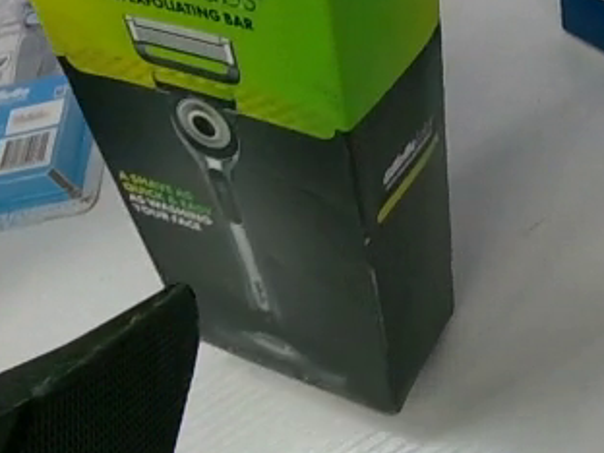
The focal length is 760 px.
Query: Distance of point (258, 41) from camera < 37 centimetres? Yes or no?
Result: Yes.
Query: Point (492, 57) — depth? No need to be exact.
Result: 37 centimetres.
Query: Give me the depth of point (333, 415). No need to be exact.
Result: 31 centimetres.
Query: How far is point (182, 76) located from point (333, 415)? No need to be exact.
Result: 16 centimetres.
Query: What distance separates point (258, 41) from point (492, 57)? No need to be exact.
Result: 23 centimetres.
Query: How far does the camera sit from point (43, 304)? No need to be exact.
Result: 39 centimetres.
